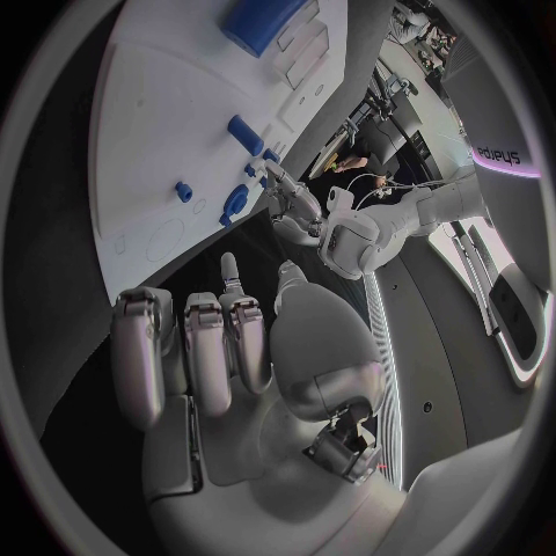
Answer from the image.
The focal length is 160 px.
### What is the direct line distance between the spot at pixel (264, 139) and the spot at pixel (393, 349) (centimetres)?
178.3cm.

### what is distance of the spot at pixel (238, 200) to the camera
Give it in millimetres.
281mm.

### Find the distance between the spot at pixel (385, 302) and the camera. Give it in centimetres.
167.3cm.

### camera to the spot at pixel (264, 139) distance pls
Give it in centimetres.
20.8cm.

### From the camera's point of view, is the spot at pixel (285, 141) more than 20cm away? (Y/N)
Y.

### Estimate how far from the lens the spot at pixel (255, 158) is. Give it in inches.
9.4in.

